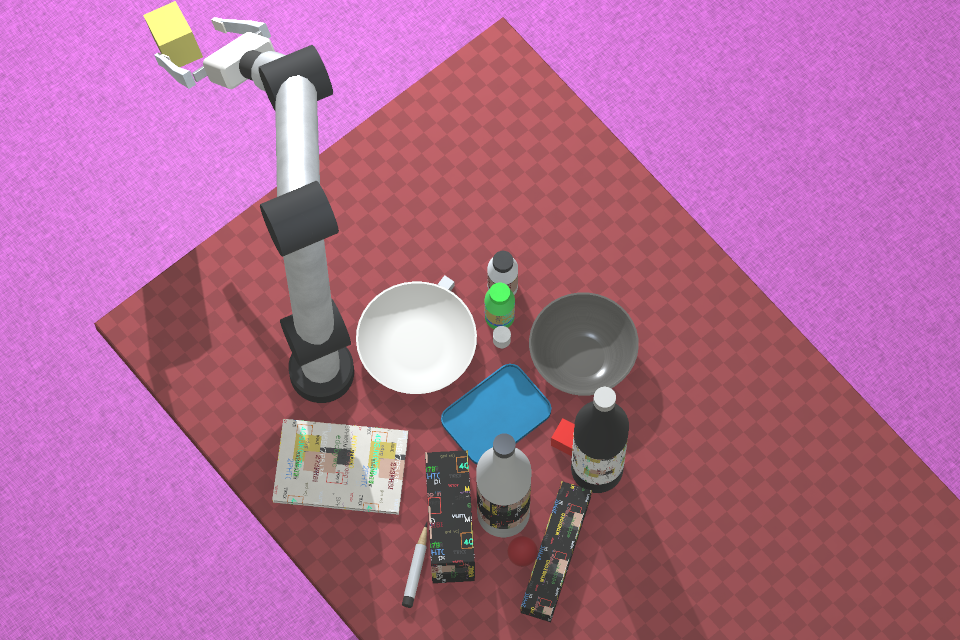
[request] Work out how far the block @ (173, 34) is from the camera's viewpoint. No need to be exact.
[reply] That's 401 cm.
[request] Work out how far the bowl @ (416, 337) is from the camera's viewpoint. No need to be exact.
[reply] That's 417 cm.
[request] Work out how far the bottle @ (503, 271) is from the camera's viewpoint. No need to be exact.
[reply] That's 411 cm.
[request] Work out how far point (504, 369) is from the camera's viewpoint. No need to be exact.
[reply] That's 415 cm.
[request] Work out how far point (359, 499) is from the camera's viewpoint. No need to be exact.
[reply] That's 407 cm.
